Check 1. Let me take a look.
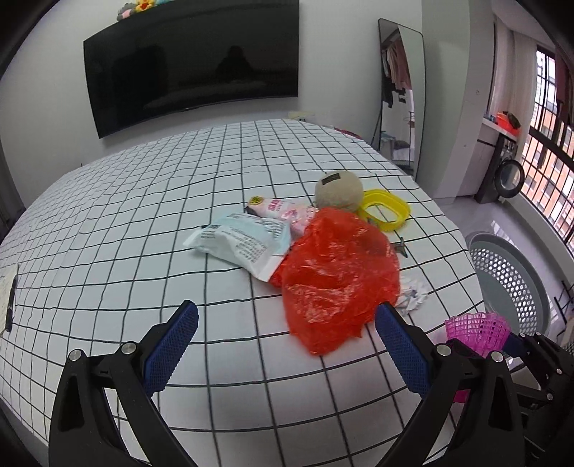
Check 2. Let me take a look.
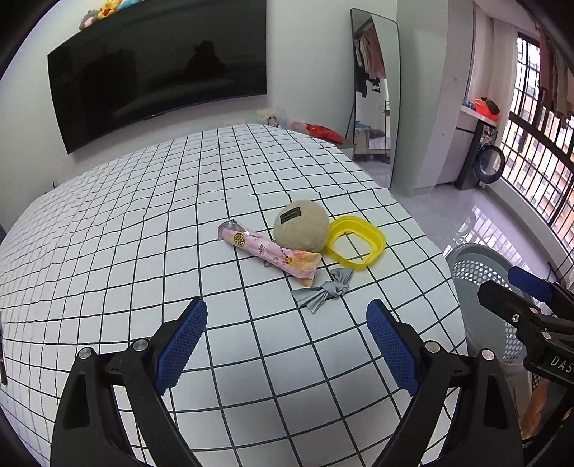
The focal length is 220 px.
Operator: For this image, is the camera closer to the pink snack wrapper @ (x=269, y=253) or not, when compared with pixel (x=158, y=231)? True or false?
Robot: True
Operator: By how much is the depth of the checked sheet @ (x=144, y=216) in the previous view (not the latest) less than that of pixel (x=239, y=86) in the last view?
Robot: 76.0 centimeters
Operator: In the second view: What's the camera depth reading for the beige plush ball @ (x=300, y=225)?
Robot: Roughly 22.6 centimeters
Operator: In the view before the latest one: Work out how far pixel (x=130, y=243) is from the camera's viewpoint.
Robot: Roughly 24.8 centimeters
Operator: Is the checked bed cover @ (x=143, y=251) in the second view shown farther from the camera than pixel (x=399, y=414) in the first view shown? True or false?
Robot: True
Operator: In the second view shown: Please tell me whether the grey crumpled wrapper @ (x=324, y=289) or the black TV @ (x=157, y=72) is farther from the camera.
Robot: The black TV
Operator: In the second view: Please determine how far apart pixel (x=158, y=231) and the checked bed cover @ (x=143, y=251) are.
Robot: Roughly 4.0 centimeters
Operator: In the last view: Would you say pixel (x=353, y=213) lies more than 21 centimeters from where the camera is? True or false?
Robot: True
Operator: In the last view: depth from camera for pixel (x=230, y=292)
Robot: Roughly 22.1 centimeters
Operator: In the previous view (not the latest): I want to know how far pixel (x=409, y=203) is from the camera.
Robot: Roughly 31.2 centimeters
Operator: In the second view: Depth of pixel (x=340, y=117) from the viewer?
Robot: Roughly 142.0 centimeters
